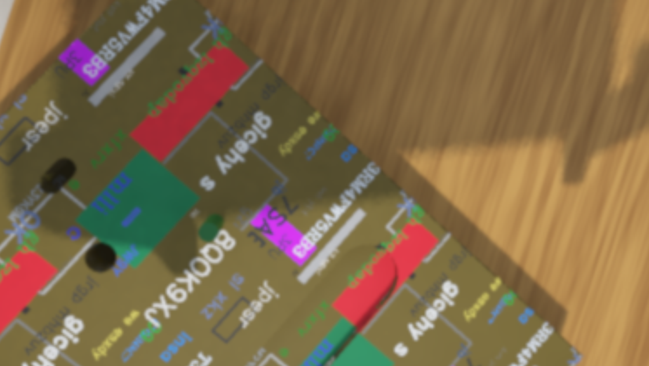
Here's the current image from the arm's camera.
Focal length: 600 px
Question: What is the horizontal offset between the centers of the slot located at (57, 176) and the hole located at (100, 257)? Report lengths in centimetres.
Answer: 2.4 centimeters.

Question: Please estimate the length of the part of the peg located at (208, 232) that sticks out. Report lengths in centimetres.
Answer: 1.7 centimeters.

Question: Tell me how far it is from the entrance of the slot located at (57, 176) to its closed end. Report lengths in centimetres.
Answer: 1.0 centimeters.

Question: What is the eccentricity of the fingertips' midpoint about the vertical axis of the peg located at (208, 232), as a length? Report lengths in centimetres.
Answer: 5.7 centimeters.

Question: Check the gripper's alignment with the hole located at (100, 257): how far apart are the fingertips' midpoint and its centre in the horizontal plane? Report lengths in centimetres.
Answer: 7.8 centimeters.

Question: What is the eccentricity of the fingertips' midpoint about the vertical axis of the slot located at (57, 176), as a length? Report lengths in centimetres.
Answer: 9.6 centimeters.

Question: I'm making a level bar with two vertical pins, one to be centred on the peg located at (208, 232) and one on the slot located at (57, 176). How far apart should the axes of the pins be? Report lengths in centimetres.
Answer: 4.1 centimeters.

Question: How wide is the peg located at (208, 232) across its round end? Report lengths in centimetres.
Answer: 0.5 centimeters.

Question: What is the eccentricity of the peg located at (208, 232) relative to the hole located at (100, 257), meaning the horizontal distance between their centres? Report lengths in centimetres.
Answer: 3.0 centimeters.

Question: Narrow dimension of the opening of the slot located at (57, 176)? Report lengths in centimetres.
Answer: 0.6 centimeters.

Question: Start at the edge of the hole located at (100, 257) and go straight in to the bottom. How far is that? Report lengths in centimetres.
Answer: 1.2 centimeters.

